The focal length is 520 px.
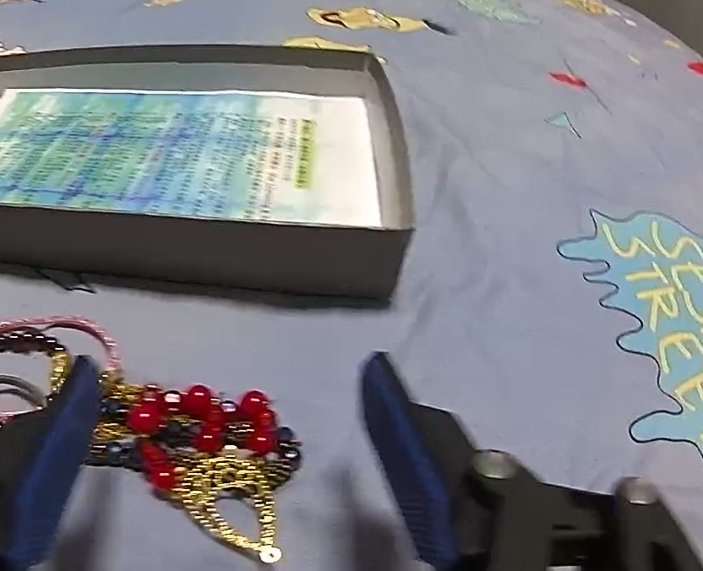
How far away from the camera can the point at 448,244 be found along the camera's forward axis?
23.9cm

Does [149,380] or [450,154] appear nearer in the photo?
[149,380]

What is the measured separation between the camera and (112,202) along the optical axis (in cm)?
23.7

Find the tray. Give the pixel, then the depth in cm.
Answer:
(147, 254), 18.8 cm

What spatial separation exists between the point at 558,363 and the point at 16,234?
0.741 feet

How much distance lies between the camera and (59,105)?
308mm

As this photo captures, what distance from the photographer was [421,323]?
20.3 cm

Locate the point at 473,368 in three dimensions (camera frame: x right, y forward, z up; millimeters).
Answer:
(46, 189, -31)

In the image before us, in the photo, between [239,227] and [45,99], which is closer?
[239,227]

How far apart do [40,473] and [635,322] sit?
0.772ft

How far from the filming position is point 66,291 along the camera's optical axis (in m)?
0.187

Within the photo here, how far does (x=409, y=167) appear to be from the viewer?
0.218 m

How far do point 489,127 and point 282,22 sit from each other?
0.264 meters

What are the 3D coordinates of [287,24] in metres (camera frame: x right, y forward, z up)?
(-0.054, 0.470, 0.258)

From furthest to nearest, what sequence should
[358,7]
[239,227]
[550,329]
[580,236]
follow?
[358,7] → [580,236] → [550,329] → [239,227]

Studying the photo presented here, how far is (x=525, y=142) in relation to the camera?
32.8 cm

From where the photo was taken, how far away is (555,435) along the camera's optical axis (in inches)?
6.74

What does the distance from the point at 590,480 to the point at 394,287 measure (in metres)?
0.106
